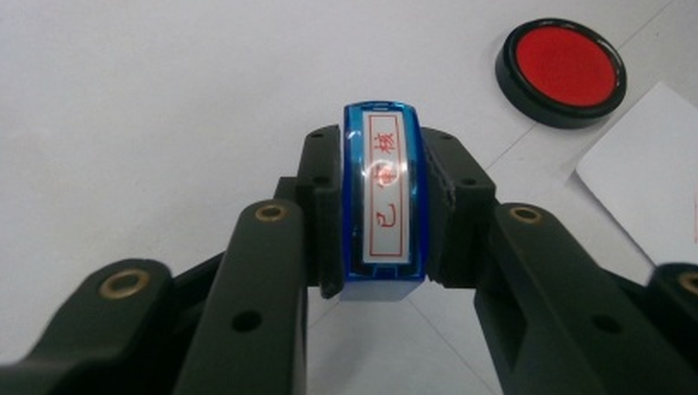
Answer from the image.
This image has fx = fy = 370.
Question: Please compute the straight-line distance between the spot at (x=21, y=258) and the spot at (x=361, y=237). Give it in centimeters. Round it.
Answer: 15 centimeters

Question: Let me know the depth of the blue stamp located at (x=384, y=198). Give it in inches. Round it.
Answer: 4 inches

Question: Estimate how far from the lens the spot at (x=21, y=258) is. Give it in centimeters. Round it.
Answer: 15 centimeters

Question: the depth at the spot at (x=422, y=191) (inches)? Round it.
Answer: 4 inches

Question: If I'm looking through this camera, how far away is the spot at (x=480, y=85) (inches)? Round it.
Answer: 8 inches

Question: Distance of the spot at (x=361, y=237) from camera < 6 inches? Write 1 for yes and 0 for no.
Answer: 1

